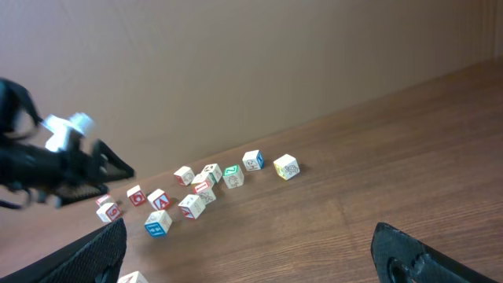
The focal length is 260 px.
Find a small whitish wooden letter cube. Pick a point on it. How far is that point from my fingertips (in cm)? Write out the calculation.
Where the fingertips would meet: pixel (248, 234), depth ≈ 9.5 cm
Small whitish wooden letter cube: pixel (285, 163), depth ≈ 44.4 cm
Ahead = object depth - fingertip depth = 44.4 - 9.5 = 34.9 cm
Right of the fingertips ≈ 6.4 cm
Down from the fingertips ≈ 0.5 cm
Distance = √(ahead² + right² + down²) = √(34.9² + 6.4² + 0.5²) = 35.5 cm
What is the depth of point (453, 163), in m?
0.343
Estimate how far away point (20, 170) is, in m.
0.318
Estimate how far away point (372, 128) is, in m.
0.496
